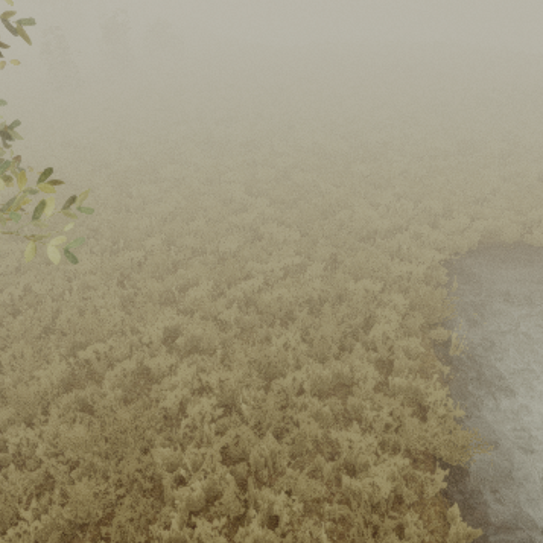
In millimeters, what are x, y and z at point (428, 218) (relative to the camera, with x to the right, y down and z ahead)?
(3798, -1366, 11977)

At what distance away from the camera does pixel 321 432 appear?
6.90 m

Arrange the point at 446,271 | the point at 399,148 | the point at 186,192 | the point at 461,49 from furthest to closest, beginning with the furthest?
the point at 461,49 > the point at 399,148 > the point at 186,192 > the point at 446,271

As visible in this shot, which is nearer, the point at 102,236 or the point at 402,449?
the point at 402,449

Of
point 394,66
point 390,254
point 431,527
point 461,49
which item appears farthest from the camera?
point 461,49

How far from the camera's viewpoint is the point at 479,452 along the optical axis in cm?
658

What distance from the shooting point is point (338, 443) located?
7.01 meters

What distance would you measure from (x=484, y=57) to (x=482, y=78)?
708 centimetres

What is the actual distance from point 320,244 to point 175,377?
5023 mm

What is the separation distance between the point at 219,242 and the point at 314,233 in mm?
2208

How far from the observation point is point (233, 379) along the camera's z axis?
706 centimetres

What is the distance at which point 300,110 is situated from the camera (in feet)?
69.6

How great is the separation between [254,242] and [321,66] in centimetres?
2494

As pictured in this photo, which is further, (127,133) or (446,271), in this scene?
(127,133)

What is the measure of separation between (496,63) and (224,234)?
99.0 ft

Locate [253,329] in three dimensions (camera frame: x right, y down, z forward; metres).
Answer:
(-0.34, 0.96, 8.89)

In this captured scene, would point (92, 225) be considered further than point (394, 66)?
No

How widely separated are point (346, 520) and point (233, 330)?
11.0 feet

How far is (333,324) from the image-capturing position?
8400 mm

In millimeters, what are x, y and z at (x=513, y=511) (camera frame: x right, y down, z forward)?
(2832, 2758, 6382)

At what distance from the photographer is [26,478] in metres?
6.29

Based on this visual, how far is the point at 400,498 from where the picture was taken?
639 centimetres

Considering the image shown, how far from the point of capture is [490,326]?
9.24m
